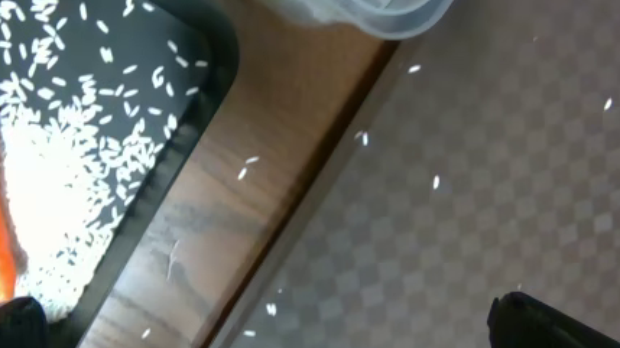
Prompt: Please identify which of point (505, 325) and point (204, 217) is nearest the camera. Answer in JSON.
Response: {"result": "point (505, 325)"}

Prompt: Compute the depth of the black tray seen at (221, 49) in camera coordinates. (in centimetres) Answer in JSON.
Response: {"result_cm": 22.5}

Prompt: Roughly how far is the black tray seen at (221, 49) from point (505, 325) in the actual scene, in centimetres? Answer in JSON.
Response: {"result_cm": 17.7}

